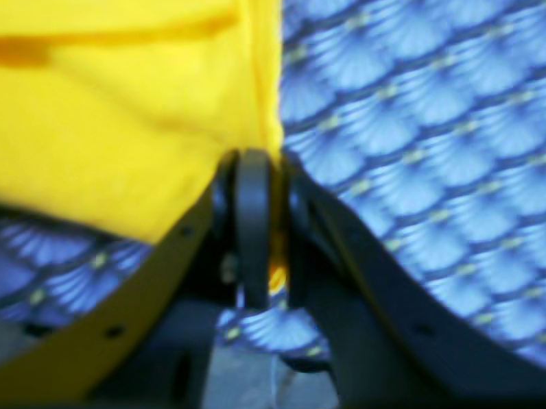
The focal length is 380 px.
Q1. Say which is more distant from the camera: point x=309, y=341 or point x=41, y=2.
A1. Point x=309, y=341.

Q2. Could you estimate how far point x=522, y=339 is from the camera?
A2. Approx. 18.4cm.

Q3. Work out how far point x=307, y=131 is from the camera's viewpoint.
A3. Approx. 14.7cm.

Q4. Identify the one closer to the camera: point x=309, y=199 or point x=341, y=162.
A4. Point x=309, y=199.

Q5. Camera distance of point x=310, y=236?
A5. Approx. 8.9cm.

